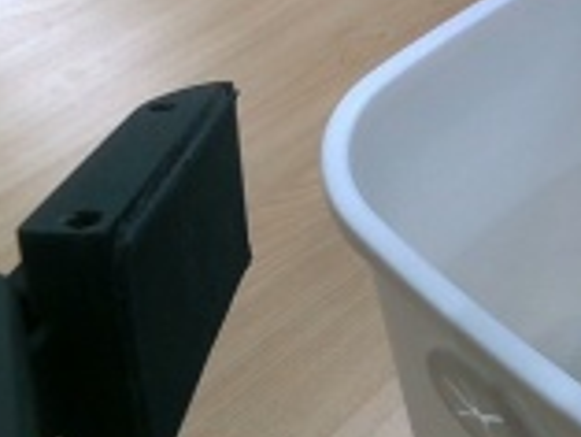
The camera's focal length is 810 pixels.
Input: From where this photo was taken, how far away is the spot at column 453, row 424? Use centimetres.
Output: 19.7 centimeters
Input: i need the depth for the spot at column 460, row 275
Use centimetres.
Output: 23.4 centimeters
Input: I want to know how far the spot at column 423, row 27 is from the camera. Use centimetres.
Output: 44.1 centimeters
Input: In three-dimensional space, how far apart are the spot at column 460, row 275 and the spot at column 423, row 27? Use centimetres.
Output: 24.2 centimeters
